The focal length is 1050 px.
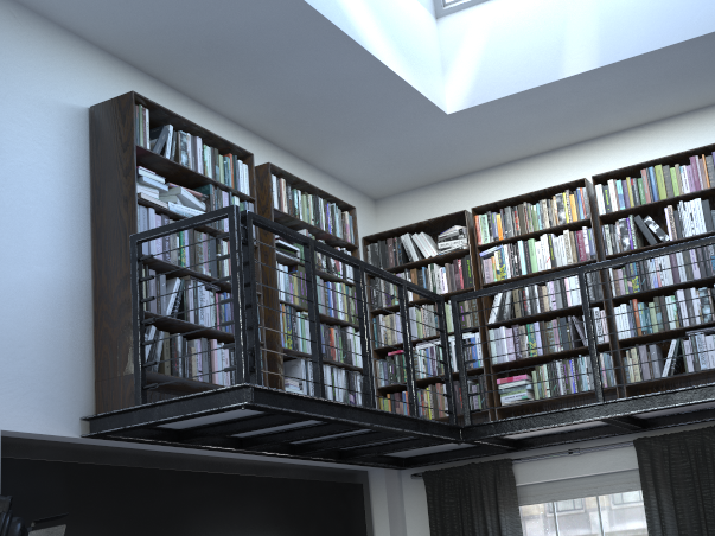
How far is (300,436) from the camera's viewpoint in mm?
5742

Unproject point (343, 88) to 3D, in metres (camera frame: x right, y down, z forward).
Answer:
(-0.08, -1.08, 6.38)

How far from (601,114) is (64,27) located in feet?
11.4

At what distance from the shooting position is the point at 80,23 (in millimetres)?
5476

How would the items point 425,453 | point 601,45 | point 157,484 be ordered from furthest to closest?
point 425,453 → point 601,45 → point 157,484

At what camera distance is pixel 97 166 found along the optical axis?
541cm

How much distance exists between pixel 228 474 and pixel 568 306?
98.6 inches

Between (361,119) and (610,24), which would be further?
(361,119)

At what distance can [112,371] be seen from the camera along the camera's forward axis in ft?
16.6

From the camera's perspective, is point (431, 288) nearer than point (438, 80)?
No

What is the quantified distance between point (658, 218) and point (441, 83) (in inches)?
68.2

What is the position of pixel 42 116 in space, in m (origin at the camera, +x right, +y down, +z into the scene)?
(-1.53, -0.73, 5.22)

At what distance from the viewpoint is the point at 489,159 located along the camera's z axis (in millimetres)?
7615

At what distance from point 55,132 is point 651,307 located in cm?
338

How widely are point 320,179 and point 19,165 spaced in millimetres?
2842

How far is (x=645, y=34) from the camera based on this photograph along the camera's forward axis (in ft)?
20.5

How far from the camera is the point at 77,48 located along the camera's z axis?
18.3ft

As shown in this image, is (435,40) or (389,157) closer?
(435,40)

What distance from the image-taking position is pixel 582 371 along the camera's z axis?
6.80 metres

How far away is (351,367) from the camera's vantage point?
6.73 metres

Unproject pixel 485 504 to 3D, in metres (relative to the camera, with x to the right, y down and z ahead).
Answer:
(0.88, 1.62, 7.13)

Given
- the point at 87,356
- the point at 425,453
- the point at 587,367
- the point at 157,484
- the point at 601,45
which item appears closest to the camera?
the point at 87,356

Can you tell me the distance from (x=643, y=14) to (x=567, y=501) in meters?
3.23
